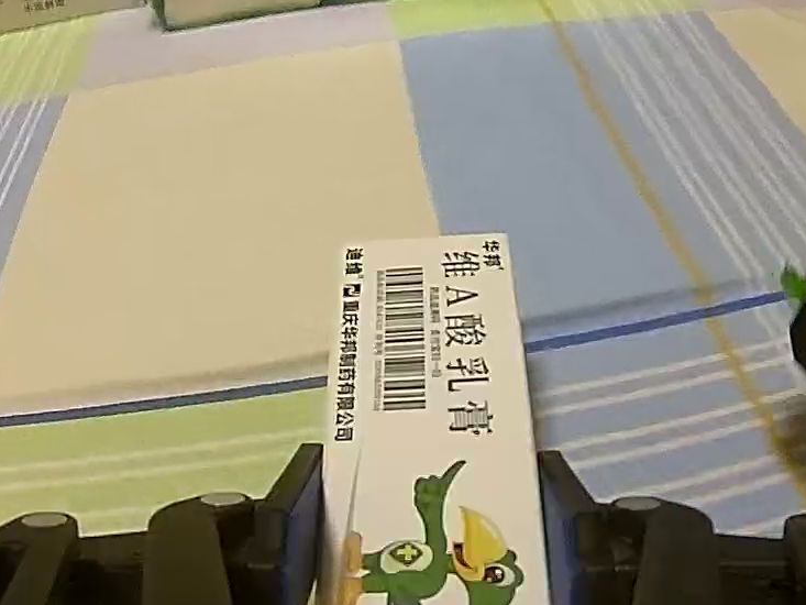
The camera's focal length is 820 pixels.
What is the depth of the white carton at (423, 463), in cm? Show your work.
Actual span ≈ 3.7 cm
Edges: (325, 467), (537, 460)
Span in pixels = √((537 - 325)² + (467 - 460)²) = 212 px
Distance = focal length × actual span / span in pixels = 820 × 3.7 / 212 = 14.3 cm
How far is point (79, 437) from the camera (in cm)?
20.2
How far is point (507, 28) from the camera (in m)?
0.352
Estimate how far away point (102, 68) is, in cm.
34.2
